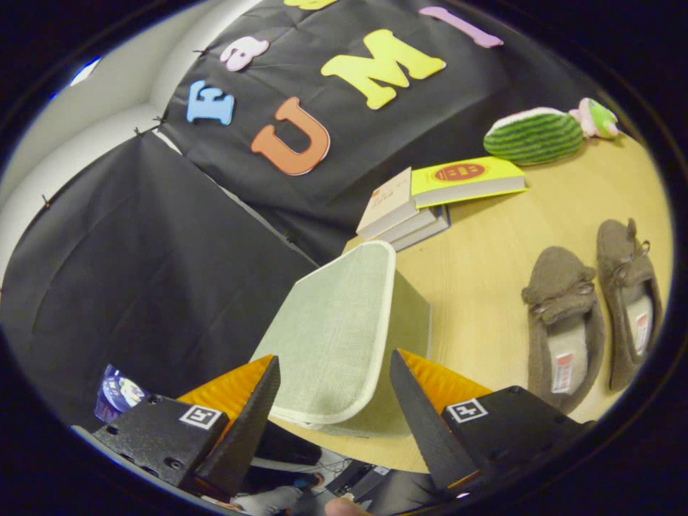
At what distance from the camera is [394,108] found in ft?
2.065

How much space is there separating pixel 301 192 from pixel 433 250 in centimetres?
67.5

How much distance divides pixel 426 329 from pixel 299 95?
941mm

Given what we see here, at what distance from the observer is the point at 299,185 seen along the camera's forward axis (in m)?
0.950

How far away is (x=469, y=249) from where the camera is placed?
16.39 inches

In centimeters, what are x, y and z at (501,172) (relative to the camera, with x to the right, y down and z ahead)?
(35.8, -22.5, 41.0)

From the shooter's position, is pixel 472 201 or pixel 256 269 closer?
pixel 472 201

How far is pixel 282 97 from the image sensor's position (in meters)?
0.688

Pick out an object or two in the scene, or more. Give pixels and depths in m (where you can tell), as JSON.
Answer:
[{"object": "storage box", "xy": [413, 315], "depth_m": 0.299}, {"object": "yellow book", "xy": [466, 179], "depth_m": 0.447}, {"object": "blue packet", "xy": [117, 394]}, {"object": "watermelon plush", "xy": [533, 136]}, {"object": "wooden table", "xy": [481, 265], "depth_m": 0.362}]

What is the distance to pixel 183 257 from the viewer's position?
0.875m

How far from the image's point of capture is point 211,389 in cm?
8.3

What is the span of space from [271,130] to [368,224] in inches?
25.90

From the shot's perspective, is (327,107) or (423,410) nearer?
(423,410)

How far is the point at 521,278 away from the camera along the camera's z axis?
0.274 metres

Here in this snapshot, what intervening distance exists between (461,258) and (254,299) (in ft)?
2.854

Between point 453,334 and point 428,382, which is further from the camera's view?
point 453,334

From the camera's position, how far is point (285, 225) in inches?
44.37

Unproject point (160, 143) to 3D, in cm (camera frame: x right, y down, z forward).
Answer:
(-102.4, -77.2, 86.3)
